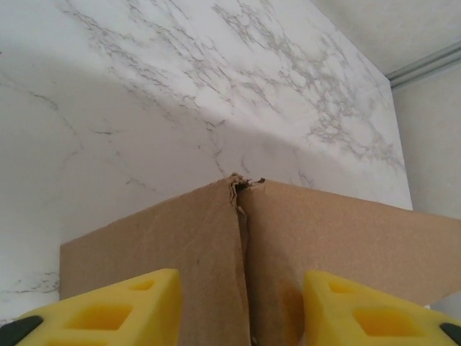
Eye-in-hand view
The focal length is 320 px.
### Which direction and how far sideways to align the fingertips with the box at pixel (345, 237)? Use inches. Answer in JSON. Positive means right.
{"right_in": 1.6}

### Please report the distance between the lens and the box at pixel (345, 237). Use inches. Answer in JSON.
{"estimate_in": 5.0}

